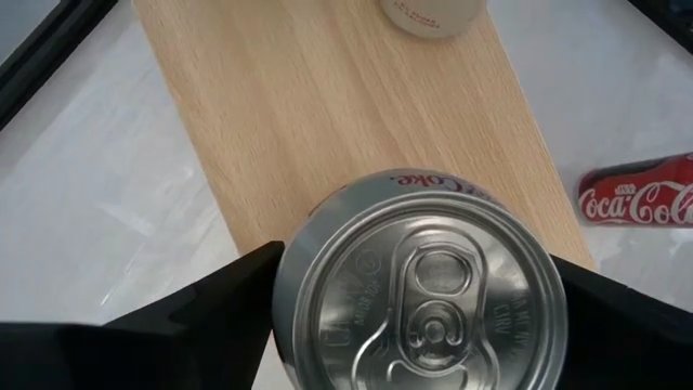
Input: Tell me the depth offset from the spot at (476, 234) to the spot at (40, 167). Reply in plain English.
Output: The spot at (40, 167) is farther by 225 millimeters.
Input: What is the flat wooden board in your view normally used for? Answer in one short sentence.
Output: A board like this is normally used as a flat surface to rest or cut things on.
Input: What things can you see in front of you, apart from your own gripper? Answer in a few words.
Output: Drink cans, a wooden board, a pale surface, and a round whitish object.
Input: Find the depth of the point seen at (422, 284). Reply in plain English.
Output: I'd estimate 72 millimeters.
Input: Which of the spot at (219, 284) and the spot at (617, 173) is at the greater distance from the camera? Reply in plain English.
Output: The spot at (617, 173) sits farther back.
Input: How much distance separates the camera from the spot at (269, 207)? Reply in plain English.
Output: 188 millimeters.
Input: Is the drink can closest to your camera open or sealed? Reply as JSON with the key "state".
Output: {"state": "sealed"}
